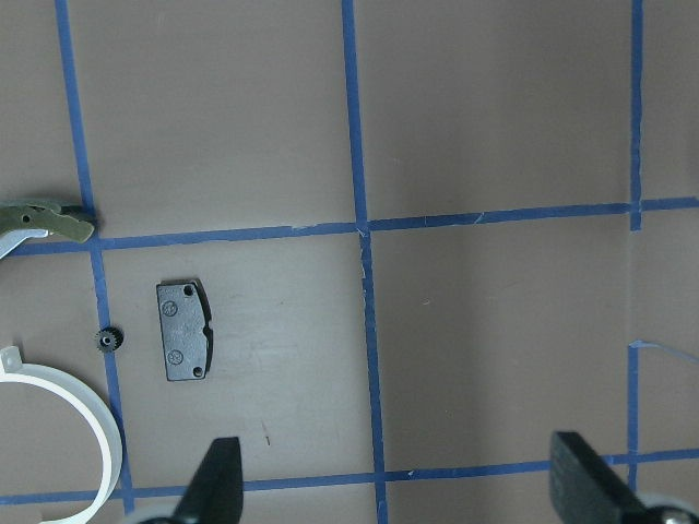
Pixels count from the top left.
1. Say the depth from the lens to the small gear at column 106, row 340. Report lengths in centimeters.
46
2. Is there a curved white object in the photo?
Yes, a curved white piece is at the lower left.
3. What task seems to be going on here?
Possibly picking up or sorting small parts
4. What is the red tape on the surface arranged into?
The tape is blue; it forms a grid.
